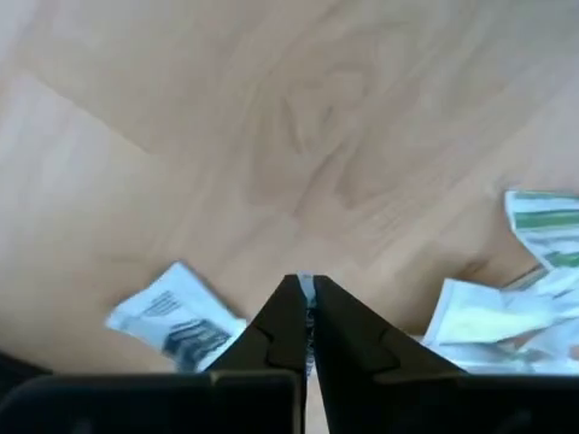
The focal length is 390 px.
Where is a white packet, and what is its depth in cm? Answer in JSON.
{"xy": [173, 314], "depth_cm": 15.7}
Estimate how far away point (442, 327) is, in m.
0.159
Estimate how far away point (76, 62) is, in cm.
11.4
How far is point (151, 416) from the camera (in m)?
0.036
